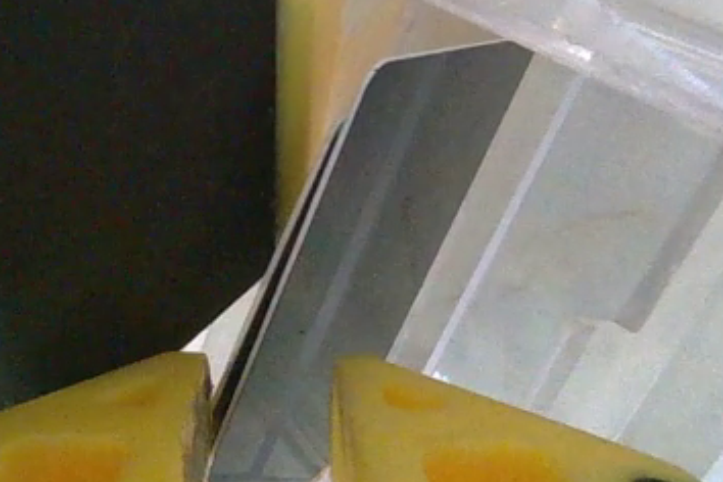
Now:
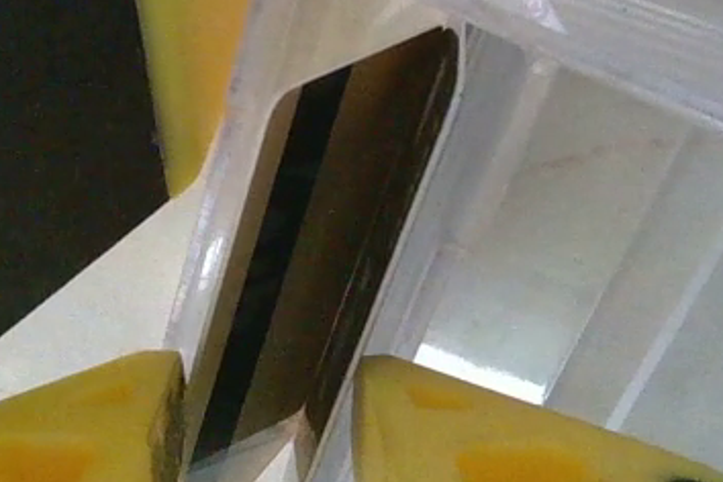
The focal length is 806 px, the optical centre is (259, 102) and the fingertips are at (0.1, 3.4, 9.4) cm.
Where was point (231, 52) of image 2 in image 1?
[325, 98]
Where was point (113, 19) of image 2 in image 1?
[250, 76]
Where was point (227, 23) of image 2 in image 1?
[327, 70]
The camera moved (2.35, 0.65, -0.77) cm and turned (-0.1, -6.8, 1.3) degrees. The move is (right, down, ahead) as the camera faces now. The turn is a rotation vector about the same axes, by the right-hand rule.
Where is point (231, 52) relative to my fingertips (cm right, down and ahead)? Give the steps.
Same point in image 1: (325, 98)
Lens distortion: small
With the camera's turn undone = (325, 98) rotated by (0.1, 6.8, -1.3) degrees = (423, 94)
Parallax in x = 423 − 231 = 192 px
Pixels from centre = 423 − 259 = 164 px
Depth = (focal length × move right − pixels from centre × move ahead) / parallax = (806 × 2.35 − 164 × (-0.77)) / 192 = (1894.1 − (-126.28)) / 192 = 2020.38 / 192 = 10.5 cm
Right of the camera = (x − centre x) × depth / focal length = (231 − 259) × 10.5 / 806 = -0.4 cm
Down from the camera = (y − centre y) × depth / focal length = (52 − 102) × 10.5 / 806 = -0.7 cm
Offset = (right, down, depth) − fingertips = (-0.4, -0.7, 10.5) − (0.1, 3.4, 9.4) = (-0.5, -4.1, 1.1) cm
Between the fingers? no
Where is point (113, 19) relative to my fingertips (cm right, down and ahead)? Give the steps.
Same point in image 1: (250, 76)
Lens distortion: small
With the camera's turn undone = (250, 76) rotated by (0.1, 6.8, -1.3) degrees = (345, 74)
Parallax in x = 345 − 113 = 232 px
Pixels from centre = 345 − 259 = 86 px
Depth = (focal length × move right − pixels from centre × move ahead) / parallax = (806 × 2.35 − 86 × (-0.77)) / 232 = (1894.1 − (-66.22)) / 232 = 1960.32 / 232 = 8.4 cm
Right of the camera = (x − centre x) × depth / focal length = (113 − 259) × 8.4 / 806 = -1.5 cm
Down from the camera = (y − centre y) × depth / focal length = (19 − 102) × 8.4 / 806 = -0.9 cm
Offset = (right, down, depth) − fingertips = (-1.5, -0.9, 8.4) − (0.1, 3.4, 9.4) = (-1.6, -4.3, -1.0) cm
Between the fingers? no
